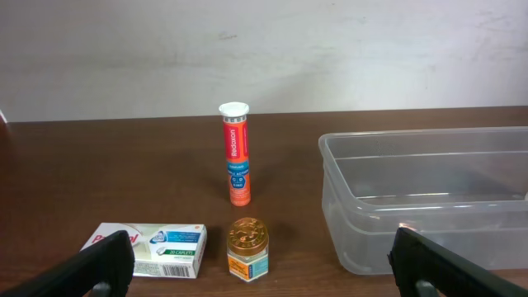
1. Of the container seen at (435,181) and the white Panadol box, which one is farther from the camera?
Options: the white Panadol box | the container
the container
2. Please work out how wide the gold embossed lid is.
Options: 8 millimeters | 38 millimeters | 81 millimeters | 18 millimeters
38 millimeters
3. Say the depth of the gold embossed lid.
Options: 581 millimeters | 245 millimeters | 895 millimeters | 378 millimeters
245 millimeters
